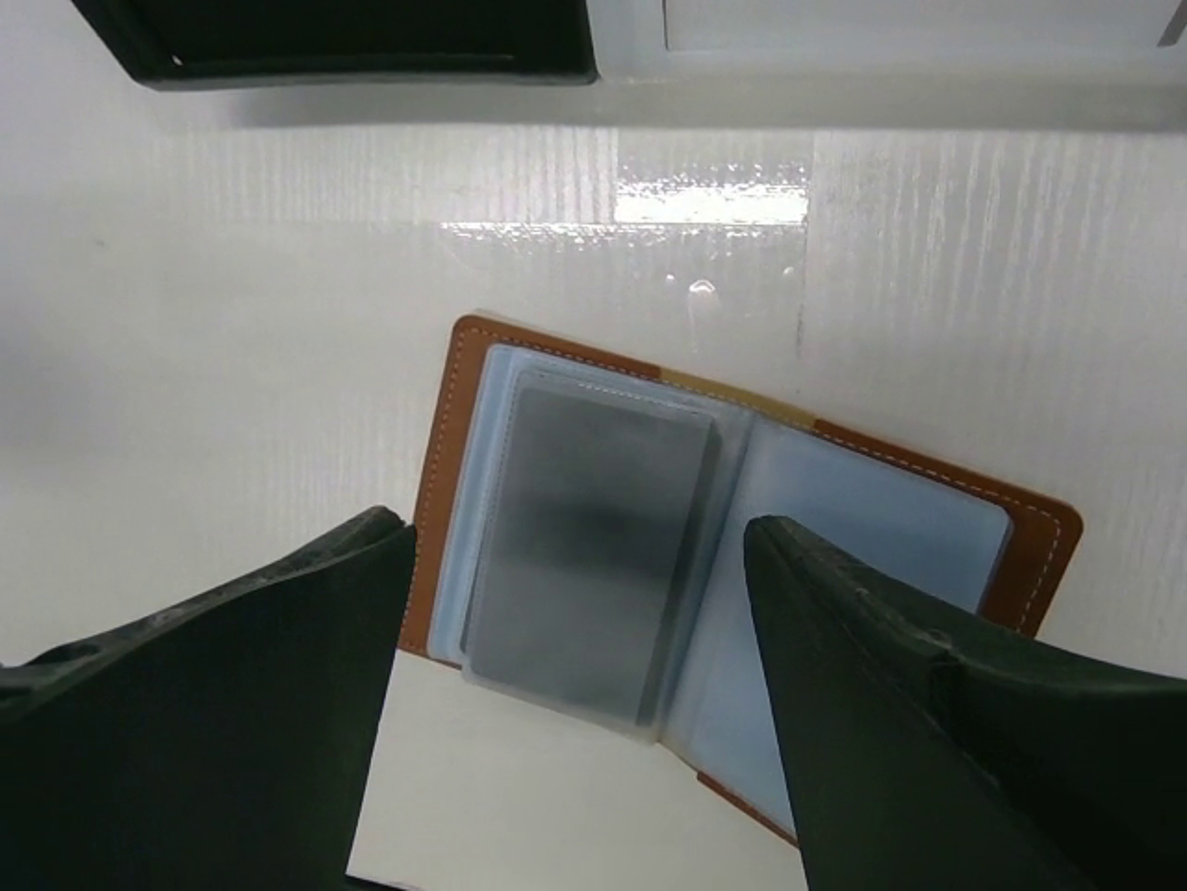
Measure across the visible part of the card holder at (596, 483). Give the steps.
Actual size ≈ 10.1 cm
Opposite edges: (658, 740), (778, 402)
Size in pixels = sqrt((778 - 658)^2 + (740 - 402)^2) = 359 px
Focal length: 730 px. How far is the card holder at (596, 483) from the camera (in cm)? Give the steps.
Depth = focal length * actual size / size in pixels = 730 * 10.1 / 359 = 20.5 cm
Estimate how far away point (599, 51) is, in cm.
15.0
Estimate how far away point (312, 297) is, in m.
0.21
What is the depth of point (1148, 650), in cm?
17.4
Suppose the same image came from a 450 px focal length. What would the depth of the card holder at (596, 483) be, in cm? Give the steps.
Depth = focal length * actual size / size in pixels = 450 * 10.1 / 359 = 12.7 cm
